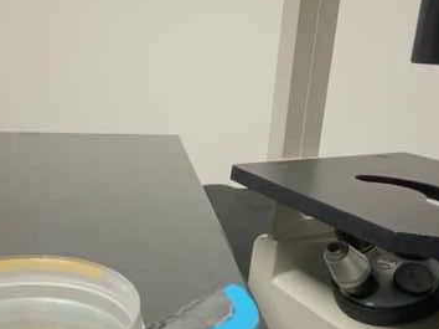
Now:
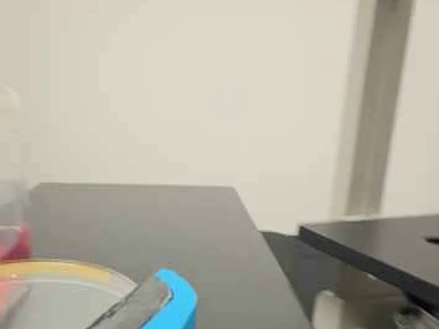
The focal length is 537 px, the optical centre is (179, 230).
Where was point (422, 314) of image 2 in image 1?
[350, 250]
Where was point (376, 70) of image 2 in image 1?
[312, 4]
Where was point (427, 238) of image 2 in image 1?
[359, 177]
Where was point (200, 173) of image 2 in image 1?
[149, 126]
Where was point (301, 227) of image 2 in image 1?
[235, 168]
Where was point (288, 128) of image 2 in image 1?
[238, 79]
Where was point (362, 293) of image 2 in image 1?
[297, 235]
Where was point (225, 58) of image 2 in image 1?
[172, 5]
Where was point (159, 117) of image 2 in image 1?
[105, 67]
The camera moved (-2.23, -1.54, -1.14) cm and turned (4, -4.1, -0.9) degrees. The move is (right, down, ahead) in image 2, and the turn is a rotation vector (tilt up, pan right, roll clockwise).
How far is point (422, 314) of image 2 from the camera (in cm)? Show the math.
Match in image 1: (350, 250)
Lens distortion: small
With the camera's turn undone = (350, 250) rotated by (-4, 4.1, 0.9) degrees = (394, 292)
Parallax in x = 394 - 422 = -28 px
Pixels from centre = 394 - 179 = 215 px
Depth = (focal length * move right - pixels from centre * move ahead) / parallax = (537 * (-2.23) - 215 * (-1.14)) / (-28) = (-1197.51 - (-245.1)) / (-28) = -952.41 / (-28) = 34.0 cm
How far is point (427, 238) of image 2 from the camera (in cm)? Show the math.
Match in image 1: (359, 177)
Lens distortion: small
With the camera's turn undone = (359, 177) rotated by (-4, 4.1, 0.9) degrees = (403, 217)
Parallax in x = 403 - 427 = -24 px
Pixels from centre = 403 - 179 = 224 px
Depth = (focal length * move right - pixels from centre * move ahead) / parallax = (537 * (-2.23) - 224 * (-1.14)) / (-24) = (-1197.51 - (-255.36)) / (-24) = -942.15 / (-24) = 39.3 cm
